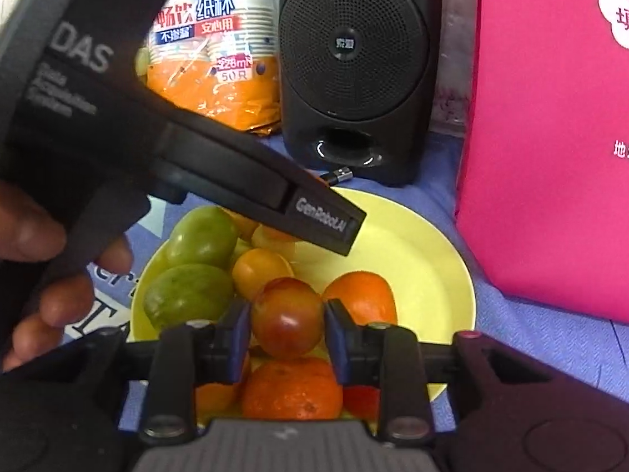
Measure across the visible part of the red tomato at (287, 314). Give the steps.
Physical size ≈ 2.9 cm
Edge pixels: (287, 277), (287, 360)
Size in pixels = 360 - 277 = 83 px
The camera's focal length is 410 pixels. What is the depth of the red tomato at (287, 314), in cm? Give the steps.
Depth = focal length × physical size / size in pixels = 410 × 2.9 / 83 = 14.3 cm
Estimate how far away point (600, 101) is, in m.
0.175
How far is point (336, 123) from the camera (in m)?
0.316
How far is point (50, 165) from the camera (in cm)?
9.3
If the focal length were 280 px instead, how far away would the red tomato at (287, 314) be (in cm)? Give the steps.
Depth = focal length × physical size / size in pixels = 280 × 2.9 / 83 = 9.8 cm
